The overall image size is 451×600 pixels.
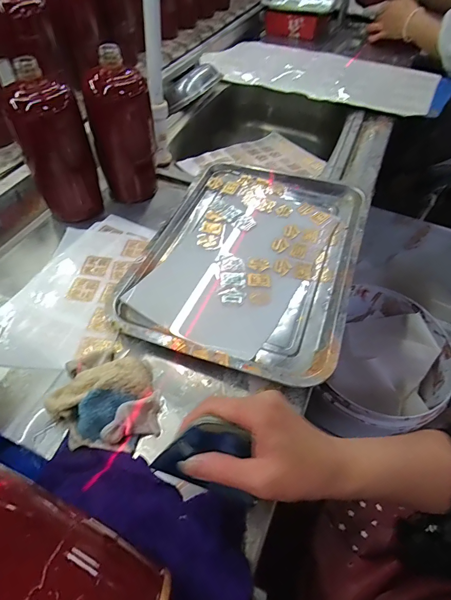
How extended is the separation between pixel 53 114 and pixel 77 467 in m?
0.385

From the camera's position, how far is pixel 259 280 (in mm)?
441

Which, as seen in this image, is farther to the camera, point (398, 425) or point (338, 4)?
point (338, 4)

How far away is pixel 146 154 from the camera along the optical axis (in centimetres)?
50.8

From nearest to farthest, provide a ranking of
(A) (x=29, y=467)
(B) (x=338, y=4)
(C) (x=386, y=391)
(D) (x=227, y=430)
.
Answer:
1. (D) (x=227, y=430)
2. (A) (x=29, y=467)
3. (C) (x=386, y=391)
4. (B) (x=338, y=4)

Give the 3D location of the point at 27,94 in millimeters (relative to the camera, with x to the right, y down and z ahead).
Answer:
(-224, -232, 404)

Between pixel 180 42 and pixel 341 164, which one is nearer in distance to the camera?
pixel 341 164

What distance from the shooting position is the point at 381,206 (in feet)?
4.124

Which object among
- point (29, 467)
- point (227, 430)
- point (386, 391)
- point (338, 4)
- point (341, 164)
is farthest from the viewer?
point (338, 4)

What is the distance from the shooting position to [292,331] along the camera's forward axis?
0.396 metres

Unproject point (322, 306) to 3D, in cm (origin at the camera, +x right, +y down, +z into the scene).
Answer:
(11.3, 0.7, 41.8)

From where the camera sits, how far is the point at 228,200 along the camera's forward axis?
535mm

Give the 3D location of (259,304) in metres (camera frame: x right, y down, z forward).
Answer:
(0.040, 0.006, 0.423)

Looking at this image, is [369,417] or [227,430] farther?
[369,417]

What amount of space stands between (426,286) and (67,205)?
3.930 feet

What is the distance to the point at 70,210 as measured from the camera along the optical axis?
1.676 feet

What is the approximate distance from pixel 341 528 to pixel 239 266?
32.5 cm

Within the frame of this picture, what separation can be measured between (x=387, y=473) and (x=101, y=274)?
0.368m

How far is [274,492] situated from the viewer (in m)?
0.234

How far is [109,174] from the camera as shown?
522 mm

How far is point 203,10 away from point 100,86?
0.766m

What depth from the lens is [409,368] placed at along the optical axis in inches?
31.55

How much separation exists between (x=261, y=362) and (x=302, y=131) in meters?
0.672
